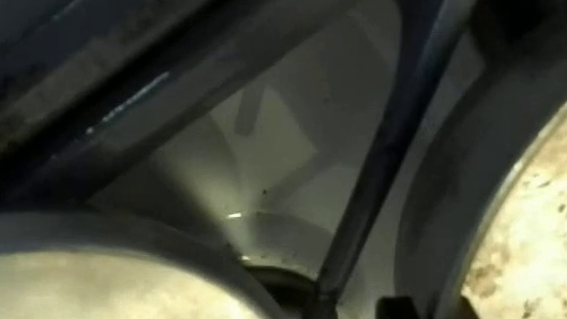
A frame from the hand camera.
Question: Compute the depth of the burner grate @ (89,55) in camera coordinates. Tell me briefly.
Answer: Somewhere near 6.7 in.

Question: distance between pixel (328,276) and the burner grate @ (89,55)? Tell me briefly.
Answer: Around 3.2 in.

Question: What is the depth value of pixel (110,149)? Tell me briefly.
Answer: Looks like 7.1 in.

Question: Tell me the distance from the viewpoint to pixel (64,34). Answer in a sentence.
Answer: The depth is 6.7 in.

Question: Report the depth value at pixel (328,276). Tell me briefly.
Answer: Close to 8.0 in.

